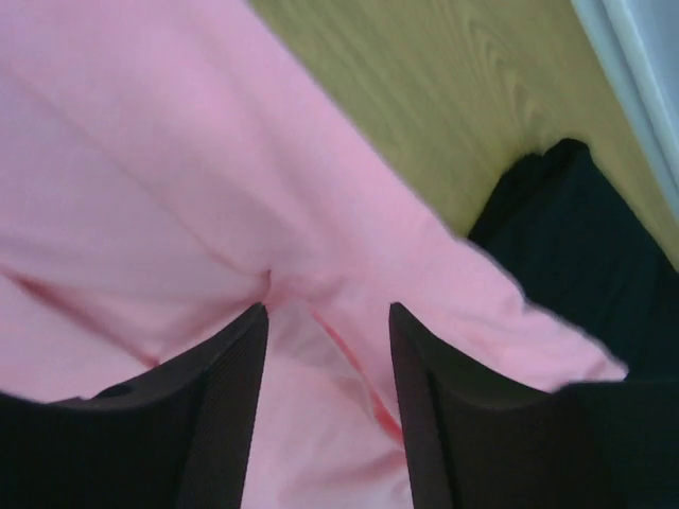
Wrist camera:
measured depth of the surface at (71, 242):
16.9 centimetres.
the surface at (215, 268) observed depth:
19.7 centimetres.
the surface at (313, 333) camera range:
21.4 centimetres.
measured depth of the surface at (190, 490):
7.5 centimetres.
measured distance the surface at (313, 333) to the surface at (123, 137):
12.3 centimetres.
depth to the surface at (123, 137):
16.7 centimetres.
